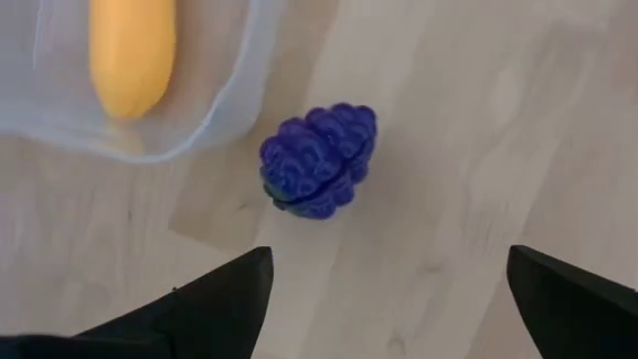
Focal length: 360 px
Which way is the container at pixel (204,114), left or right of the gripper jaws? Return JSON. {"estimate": "left"}
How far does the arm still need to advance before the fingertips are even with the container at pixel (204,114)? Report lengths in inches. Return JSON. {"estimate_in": 4.1}
